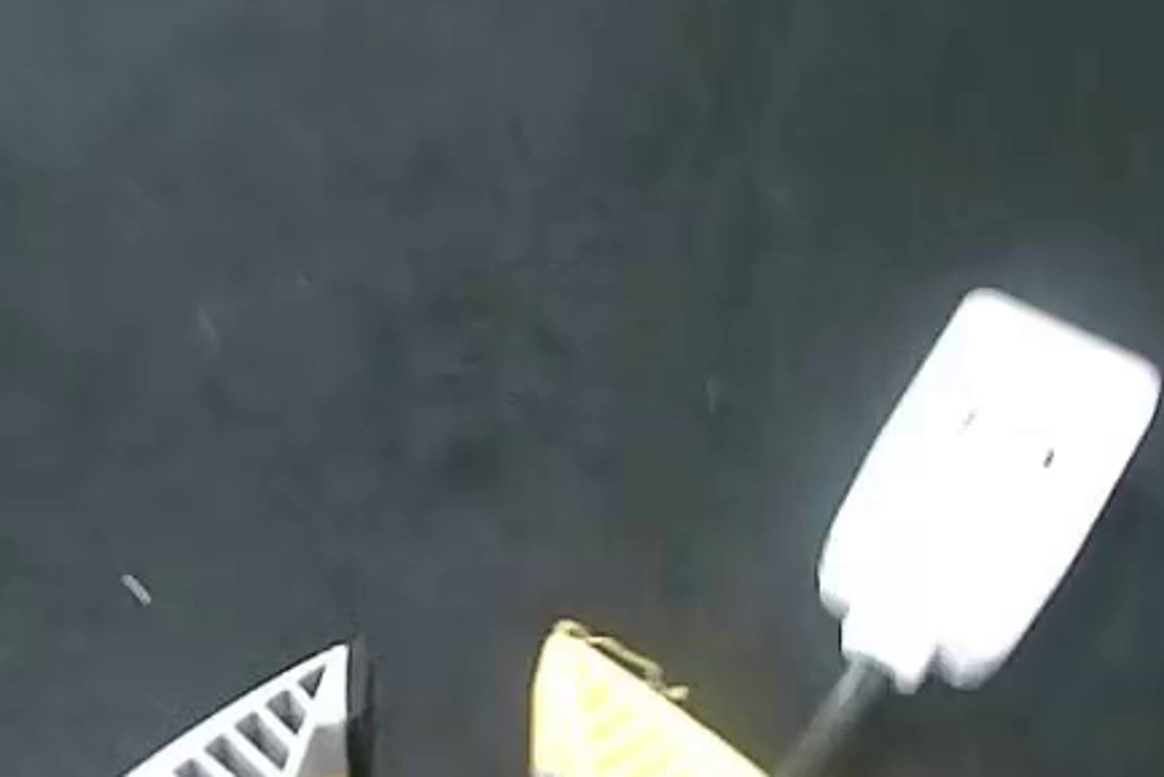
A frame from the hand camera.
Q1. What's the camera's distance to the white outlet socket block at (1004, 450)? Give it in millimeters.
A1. Roughly 184 mm

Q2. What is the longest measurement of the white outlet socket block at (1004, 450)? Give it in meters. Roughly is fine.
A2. Roughly 0.06 m

